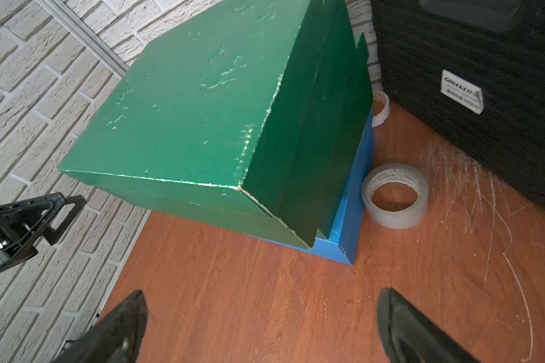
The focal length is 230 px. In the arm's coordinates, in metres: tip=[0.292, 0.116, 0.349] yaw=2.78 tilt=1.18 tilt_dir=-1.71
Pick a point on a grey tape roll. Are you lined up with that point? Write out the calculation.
Grey tape roll: at (394, 172)
Going straight down, the gripper lands at: (376, 349)
Gap right in the picture ≈ 0.097 m
Gap up in the picture ≈ 0.238 m
Picture right, in the arm's axes = (cos(yaw), sin(yaw)) = (cos(2.78), sin(2.78)) = (-0.935, 0.354)
Picture up, in the arm's axes = (-sin(yaw), cos(yaw)) = (-0.354, -0.935)
Move = gap right × picture right + gap up × picture up = 0.097 × (-0.935, 0.354) + 0.238 × (-0.354, -0.935) = (-0.175, -0.188) m
Goal = tip + move = (0.292, 0.116) + (-0.175, -0.188) = (0.117, -0.072) m
Distance to move = √((-0.175)² + (-0.188)²) = 0.257 m
Lined up (within 0.02 m)? 0.257 ≥ 0.02, so no
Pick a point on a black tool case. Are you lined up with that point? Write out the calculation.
Black tool case: at (509, 26)
Going straight down, the gripper lands at: (376, 349)
Gap right in the picture ≈ 0.208 m
Gap up in the picture ≈ 0.221 m
Picture right, in the arm's axes = (cos(yaw), sin(yaw)) = (cos(2.78), sin(2.78)) = (-0.935, 0.354)
Picture up, in the arm's axes = (-sin(yaw), cos(yaw)) = (-0.354, -0.935)
Move = gap right × picture right + gap up × picture up = 0.208 × (-0.935, 0.354) + 0.221 × (-0.354, -0.935) = (-0.273, -0.133) m
Goal = tip + move = (0.292, 0.116) + (-0.273, -0.133) = (0.019, -0.017) m
Distance to move = √((-0.273)² + (-0.133)²) = 0.304 m
Lined up (within 0.02 m)? 0.304 ≥ 0.02, so no
